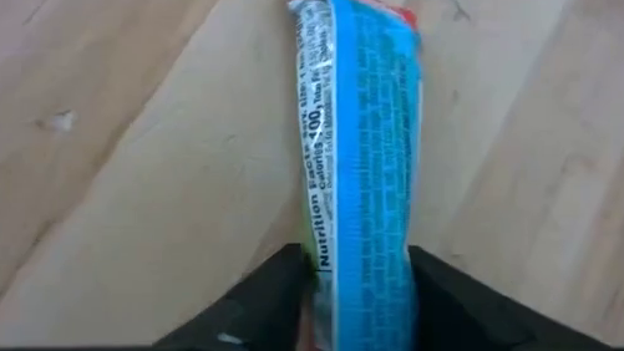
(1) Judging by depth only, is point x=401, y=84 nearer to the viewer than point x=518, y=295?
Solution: Yes
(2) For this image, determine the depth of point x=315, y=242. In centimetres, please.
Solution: Its depth is about 8.9 centimetres.
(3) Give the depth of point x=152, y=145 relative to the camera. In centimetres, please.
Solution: Roughly 10.1 centimetres from the viewpoint.
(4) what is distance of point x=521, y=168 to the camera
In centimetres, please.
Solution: Depth: 12.1 centimetres.
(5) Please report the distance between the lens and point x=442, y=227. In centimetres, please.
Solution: Point x=442, y=227 sits about 11.4 centimetres away.
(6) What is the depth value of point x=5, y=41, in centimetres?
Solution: Roughly 9.5 centimetres.
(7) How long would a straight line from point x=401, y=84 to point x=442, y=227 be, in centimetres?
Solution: 4.6 centimetres
